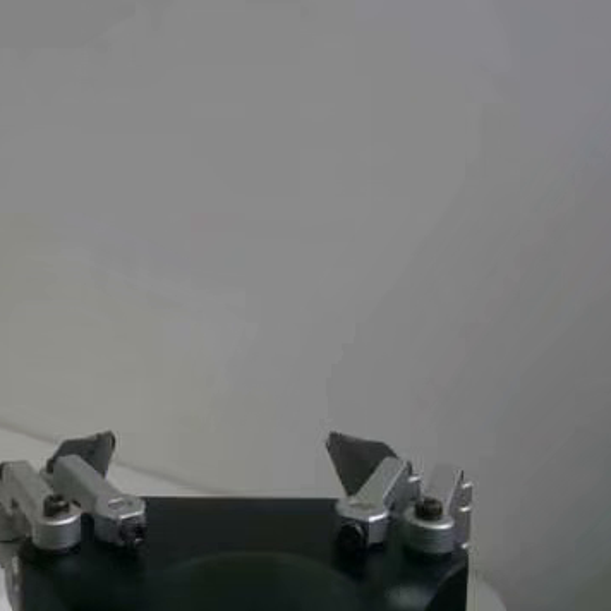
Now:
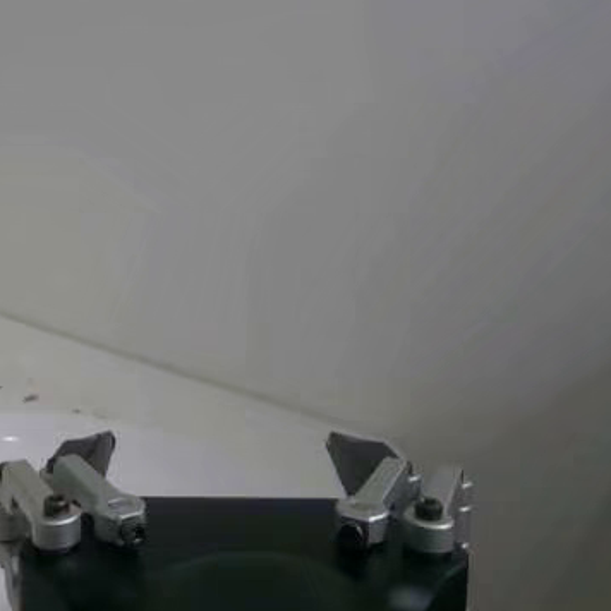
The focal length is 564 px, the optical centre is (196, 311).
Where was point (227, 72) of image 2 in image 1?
[283, 205]
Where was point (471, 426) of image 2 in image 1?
[573, 556]
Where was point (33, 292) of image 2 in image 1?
[98, 423]
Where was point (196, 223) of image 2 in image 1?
[260, 350]
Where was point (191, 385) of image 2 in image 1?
hidden
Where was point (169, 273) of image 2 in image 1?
[234, 400]
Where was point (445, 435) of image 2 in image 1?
[545, 566]
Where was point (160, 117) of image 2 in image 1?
[219, 250]
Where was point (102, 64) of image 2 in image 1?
[161, 203]
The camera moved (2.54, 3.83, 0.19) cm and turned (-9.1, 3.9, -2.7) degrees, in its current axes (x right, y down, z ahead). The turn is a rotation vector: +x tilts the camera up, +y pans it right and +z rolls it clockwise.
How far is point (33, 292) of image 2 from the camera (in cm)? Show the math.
Same point in image 1: (98, 423)
Lens distortion: small
Corrected for the turn = (98, 423) rotated by (9.1, -3.9, 2.7) degrees = (57, 327)
Disparity in y = 327 - 292 = 35 px
Pixels from centre = 327 - 311 = 16 px
Depth = (focal length * move down - pixels from centre * move ahead) / disparity = (564 * 3.83 - 16 * 0.19) / 35 = (2160.12 - 3.04) / 35 = 2157.08 / 35 = 61.6 cm
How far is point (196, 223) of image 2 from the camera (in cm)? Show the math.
Same point in image 1: (260, 350)
Lens distortion: small
Corrected for the turn = (260, 350) rotated by (9.1, -3.9, 2.7) degrees = (222, 262)
Disparity in y = 262 - 223 = 39 px
Pixels from centre = 262 - 311 = -49 px
Depth = (focal length * move down - pixels from centre * move ahead) / disparity = (564 * 3.83 - (-49) * 0.19) / 39 = (2160.12 - (-9.31)) / 39 = 2169.43 / 39 = 55.6 cm
